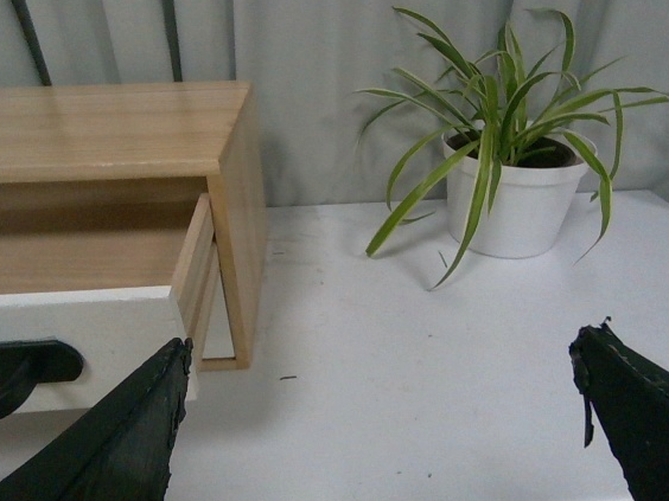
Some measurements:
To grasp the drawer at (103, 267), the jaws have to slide left.
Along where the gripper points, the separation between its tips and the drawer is 23 centimeters.
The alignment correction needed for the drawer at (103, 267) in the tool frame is 18 centimeters to the left and 14 centimeters down.
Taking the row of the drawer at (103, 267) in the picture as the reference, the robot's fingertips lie below it.
